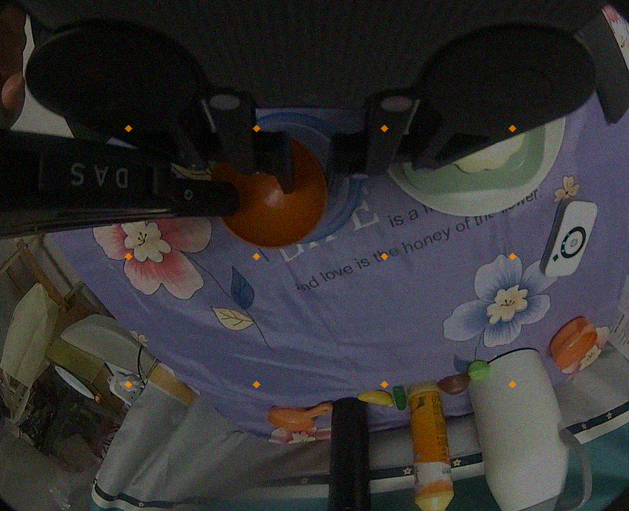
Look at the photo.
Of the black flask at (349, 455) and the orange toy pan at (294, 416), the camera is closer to the black flask.
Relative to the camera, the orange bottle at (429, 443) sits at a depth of 12.8 inches.
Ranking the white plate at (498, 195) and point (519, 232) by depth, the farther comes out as point (519, 232).
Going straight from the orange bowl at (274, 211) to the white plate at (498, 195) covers 7.7 inches.
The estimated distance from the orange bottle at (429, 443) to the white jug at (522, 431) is 5.4 inches.
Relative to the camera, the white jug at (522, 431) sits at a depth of 10.6 inches.
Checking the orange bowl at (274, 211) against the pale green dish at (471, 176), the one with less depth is the orange bowl.
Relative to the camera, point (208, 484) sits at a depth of 18.6 inches.
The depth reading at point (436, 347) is 14.3 inches.
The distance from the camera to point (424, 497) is 10.5 inches.
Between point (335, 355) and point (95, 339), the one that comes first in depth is point (335, 355).
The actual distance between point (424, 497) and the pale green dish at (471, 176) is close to 15.2 inches.
